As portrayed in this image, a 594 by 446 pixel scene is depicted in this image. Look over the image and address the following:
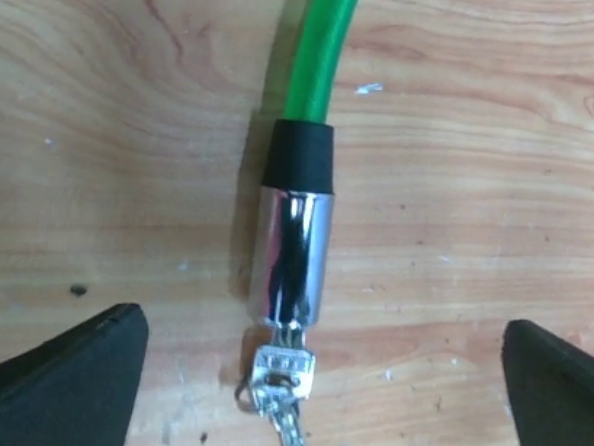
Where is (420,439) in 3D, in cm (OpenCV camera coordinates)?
(4.6, 8.1, 23.0)

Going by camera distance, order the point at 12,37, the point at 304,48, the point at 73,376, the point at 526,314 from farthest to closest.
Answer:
the point at 526,314
the point at 304,48
the point at 12,37
the point at 73,376

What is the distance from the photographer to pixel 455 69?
0.214m

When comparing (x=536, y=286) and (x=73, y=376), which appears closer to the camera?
(x=73, y=376)

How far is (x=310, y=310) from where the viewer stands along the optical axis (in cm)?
18.0

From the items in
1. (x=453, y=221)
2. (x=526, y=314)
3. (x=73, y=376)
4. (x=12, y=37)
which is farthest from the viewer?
(x=526, y=314)

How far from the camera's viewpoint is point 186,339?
18.6 cm

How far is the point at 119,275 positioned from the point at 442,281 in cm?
11.3

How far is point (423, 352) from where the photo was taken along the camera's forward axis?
225mm

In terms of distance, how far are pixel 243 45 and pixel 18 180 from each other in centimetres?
7.1

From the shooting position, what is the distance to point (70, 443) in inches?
4.25

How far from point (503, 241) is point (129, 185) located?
5.44 inches

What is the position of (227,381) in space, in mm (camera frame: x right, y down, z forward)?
(-21, 49, 194)

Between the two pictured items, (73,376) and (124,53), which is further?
(124,53)

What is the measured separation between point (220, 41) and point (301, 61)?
23 millimetres

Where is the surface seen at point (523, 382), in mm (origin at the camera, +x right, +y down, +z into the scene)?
(48, 34, 129)

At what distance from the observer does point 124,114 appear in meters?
0.171

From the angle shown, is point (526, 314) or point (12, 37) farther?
point (526, 314)

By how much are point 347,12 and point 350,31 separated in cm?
1.7

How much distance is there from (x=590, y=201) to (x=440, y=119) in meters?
0.084

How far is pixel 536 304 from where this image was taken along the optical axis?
24.6cm

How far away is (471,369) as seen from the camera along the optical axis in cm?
23.6

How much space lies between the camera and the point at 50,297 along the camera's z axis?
16.9 centimetres
